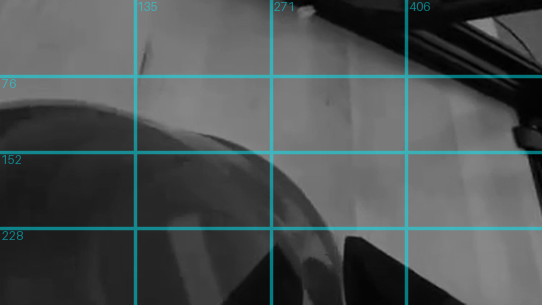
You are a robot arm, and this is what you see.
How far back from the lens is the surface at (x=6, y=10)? It's about 292 mm away.
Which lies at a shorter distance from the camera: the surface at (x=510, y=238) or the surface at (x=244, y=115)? The surface at (x=244, y=115) is closer to the camera.
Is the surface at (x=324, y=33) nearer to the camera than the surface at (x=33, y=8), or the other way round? It looks like the surface at (x=33, y=8) is nearer.
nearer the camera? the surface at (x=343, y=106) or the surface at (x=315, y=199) The surface at (x=315, y=199) is in front.
